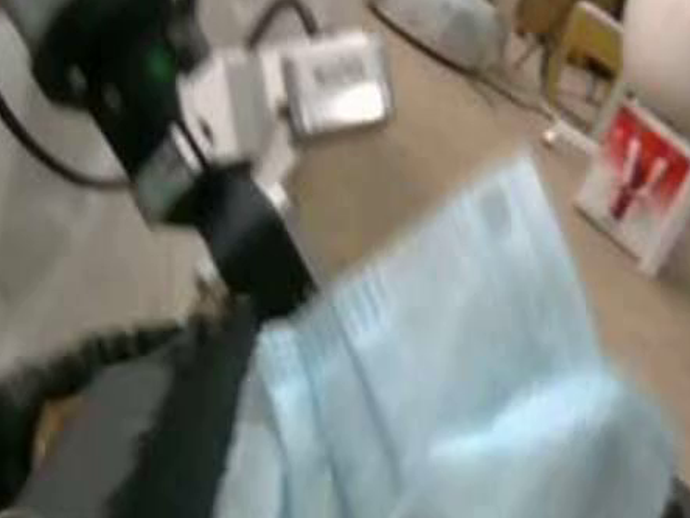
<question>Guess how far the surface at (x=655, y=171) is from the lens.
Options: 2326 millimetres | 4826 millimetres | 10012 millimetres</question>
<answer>2326 millimetres</answer>
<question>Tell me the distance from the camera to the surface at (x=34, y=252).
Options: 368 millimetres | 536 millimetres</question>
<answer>536 millimetres</answer>
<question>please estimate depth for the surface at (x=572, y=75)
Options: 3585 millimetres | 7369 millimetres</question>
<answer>3585 millimetres</answer>
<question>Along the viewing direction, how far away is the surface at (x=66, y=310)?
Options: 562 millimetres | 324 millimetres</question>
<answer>562 millimetres</answer>
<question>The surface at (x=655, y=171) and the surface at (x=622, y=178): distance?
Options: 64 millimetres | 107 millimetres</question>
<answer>107 millimetres</answer>
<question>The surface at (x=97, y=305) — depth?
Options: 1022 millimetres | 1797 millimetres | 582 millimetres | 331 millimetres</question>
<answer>582 millimetres</answer>
